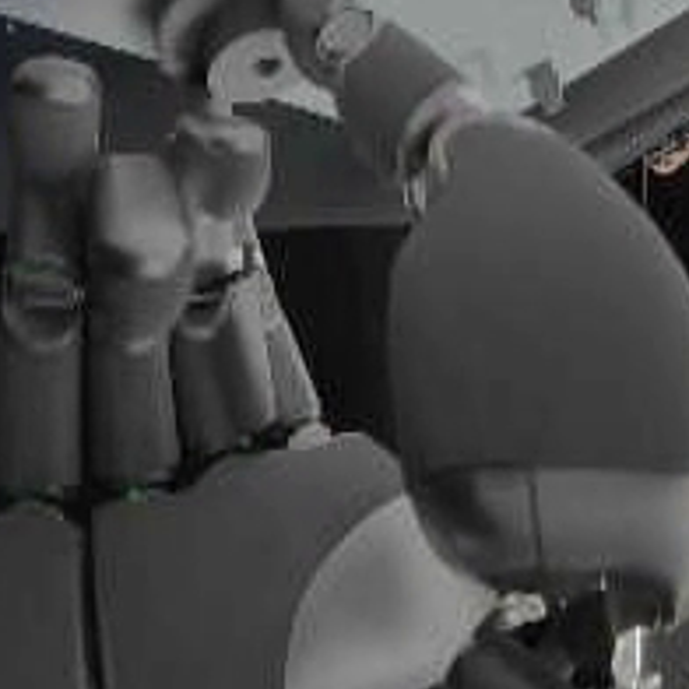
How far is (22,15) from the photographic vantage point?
0.092m

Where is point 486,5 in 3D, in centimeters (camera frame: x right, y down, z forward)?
(6.2, -11.1, 17.0)

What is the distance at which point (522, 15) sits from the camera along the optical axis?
19.0 centimetres

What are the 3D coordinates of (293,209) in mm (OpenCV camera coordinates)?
(-40, -84, 363)

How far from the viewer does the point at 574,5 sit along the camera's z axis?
0.555 ft

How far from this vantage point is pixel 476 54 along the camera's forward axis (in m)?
0.213

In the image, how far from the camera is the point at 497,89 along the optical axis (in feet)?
0.886

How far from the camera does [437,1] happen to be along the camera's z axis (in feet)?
0.517

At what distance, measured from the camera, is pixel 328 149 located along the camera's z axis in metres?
0.275

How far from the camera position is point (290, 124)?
222mm

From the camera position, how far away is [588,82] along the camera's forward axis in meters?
0.347
